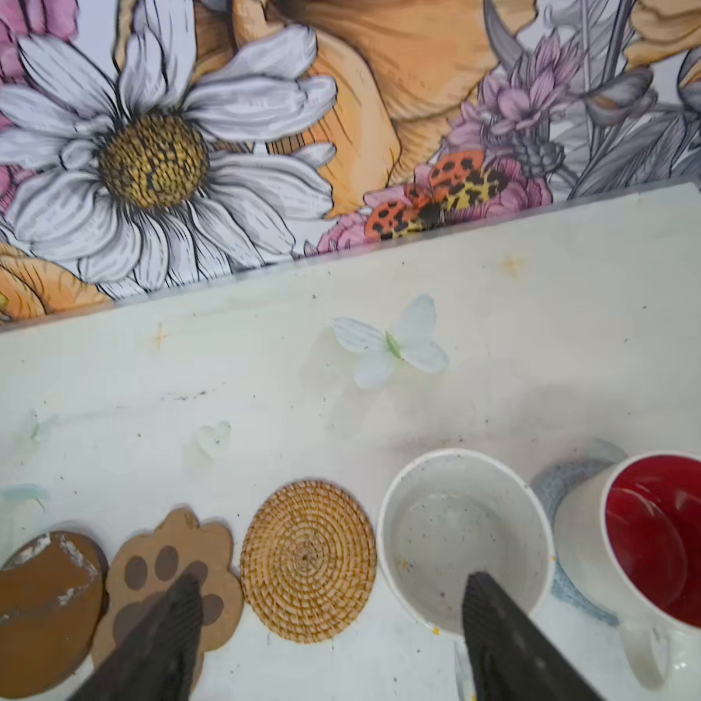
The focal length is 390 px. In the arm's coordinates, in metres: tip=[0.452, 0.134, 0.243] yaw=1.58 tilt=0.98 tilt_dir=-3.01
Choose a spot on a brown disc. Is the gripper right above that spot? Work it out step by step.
Brown disc: at (41, 607)
Going straight down, the gripper lands at: (383, 598)
Gap right in the picture ≈ -0.273 m
Gap up in the picture ≈ -0.003 m
Picture right, in the arm's axes = (cos(yaw), sin(yaw)) = (cos(1.58), sin(1.58)) = (-0.009, 1.000)
Picture up, in the arm's axes = (-sin(yaw), cos(yaw)) = (-1.000, -0.009)
Move = gap right * picture right + gap up * picture up = -0.273 * (-0.009, 1.000) + (-0.003) * (-1.000, -0.009) = (0.005, -0.273) m
Goal = tip + move = (0.452, 0.134) + (0.005, -0.273) = (0.457, -0.139) m
Distance to move = sqrt(0.005^2 + (-0.273)^2) = 0.273 m
Lined up (within 0.02 m)? 0.273 >= 0.02, so no
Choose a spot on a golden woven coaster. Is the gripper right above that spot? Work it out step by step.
Golden woven coaster: at (309, 553)
Going straight down, the gripper lands at: (383, 598)
Gap right in the picture ≈ -0.054 m
Gap up in the picture ≈ 0.029 m
Picture right, in the arm's axes = (cos(yaw), sin(yaw)) = (cos(1.58), sin(1.58)) = (-0.009, 1.000)
Picture up, in the arm's axes = (-sin(yaw), cos(yaw)) = (-1.000, -0.009)
Move = gap right * picture right + gap up * picture up = -0.054 * (-0.009, 1.000) + 0.029 * (-1.000, -0.009) = (-0.029, -0.054) m
Goal = tip + move = (0.452, 0.134) + (-0.029, -0.054) = (0.423, 0.080) m
Distance to move = sqrt((-0.029)^2 + (-0.054)^2) = 0.061 m
Lined up (within 0.02 m)? 0.061 >= 0.02, so no
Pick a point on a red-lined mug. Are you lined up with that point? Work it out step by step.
Red-lined mug: at (664, 534)
Going straight down, the gripper lands at: (383, 598)
Gap right in the picture ≈ 0.194 m
Gap up in the picture ≈ 0.033 m
Picture right, in the arm's axes = (cos(yaw), sin(yaw)) = (cos(1.58), sin(1.58)) = (-0.009, 1.000)
Picture up, in the arm's axes = (-sin(yaw), cos(yaw)) = (-1.000, -0.009)
Move = gap right * picture right + gap up * picture up = 0.194 * (-0.009, 1.000) + 0.033 * (-1.000, -0.009) = (-0.035, 0.194) m
Goal = tip + move = (0.452, 0.134) + (-0.035, 0.194) = (0.417, 0.328) m
Distance to move = sqrt((-0.035)^2 + 0.194^2) = 0.197 m
Lined up (within 0.02 m)? 0.197 >= 0.02, so no
